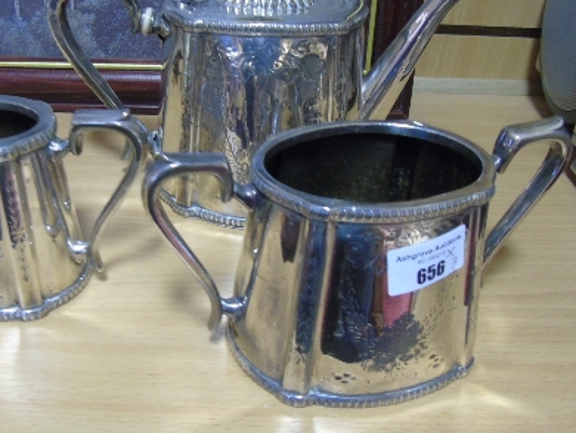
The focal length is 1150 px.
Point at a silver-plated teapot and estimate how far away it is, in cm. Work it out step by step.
Position in the image: (253, 64)
Edges: (81, 76), (421, 52)
Apparent size = √((421 - 81)² + (76 - 52)²) = 341 px
Actual size ≈ 21.5 cm
Distance from the camera = focal length · actual size / apparent size = 1150 · 21.5 / 341 = 72.5 cm
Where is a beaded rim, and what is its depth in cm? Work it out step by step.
Position in the image: (372, 210)
Edges: (251, 172), (494, 181)
Apparent size = √((494 - 251)² + (181 - 172)²) = 243 px
Actual size ≈ 11.9 cm
Distance from the camera = focal length · actual size / apparent size = 1150 · 11.9 / 243 = 56.3 cm
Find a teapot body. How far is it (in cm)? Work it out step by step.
Position in the image: (248, 101)
Edges: (164, 151), (362, 27)
Apparent size = √((362 - 164)² + (151 - 27)²) = 234 px
Actual size ≈ 14.7 cm
Distance from the camera = focal length · actual size / apparent size = 1150 · 14.7 / 234 = 72.2 cm
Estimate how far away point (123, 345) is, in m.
0.643
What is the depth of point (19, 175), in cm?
63.3
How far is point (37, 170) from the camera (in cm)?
64.2
